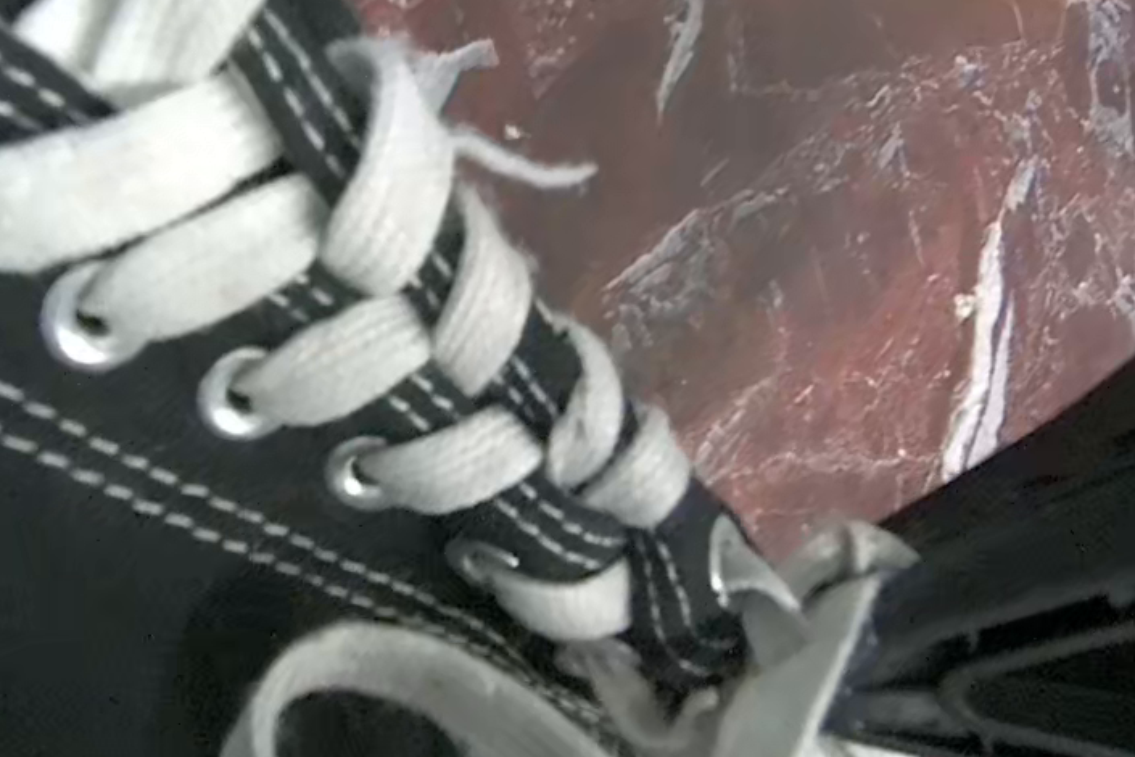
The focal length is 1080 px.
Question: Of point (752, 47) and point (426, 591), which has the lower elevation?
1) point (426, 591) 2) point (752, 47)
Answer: 2

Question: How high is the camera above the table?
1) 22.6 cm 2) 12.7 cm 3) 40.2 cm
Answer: 2

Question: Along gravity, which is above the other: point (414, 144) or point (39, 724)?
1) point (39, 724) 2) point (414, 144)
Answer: 2

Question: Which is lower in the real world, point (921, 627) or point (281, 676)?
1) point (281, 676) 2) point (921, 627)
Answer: 1

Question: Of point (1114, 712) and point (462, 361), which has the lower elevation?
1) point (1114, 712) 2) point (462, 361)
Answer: 2

